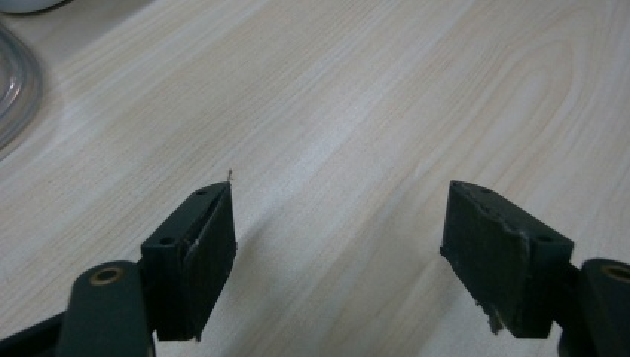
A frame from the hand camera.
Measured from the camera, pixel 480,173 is 12.9cm away.
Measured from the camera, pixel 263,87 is 14.4cm away.
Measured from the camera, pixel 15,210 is 12.1cm away.
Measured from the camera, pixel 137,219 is 12.0cm away.
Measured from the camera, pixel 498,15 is 16.3cm away.
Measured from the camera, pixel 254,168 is 12.8cm away.
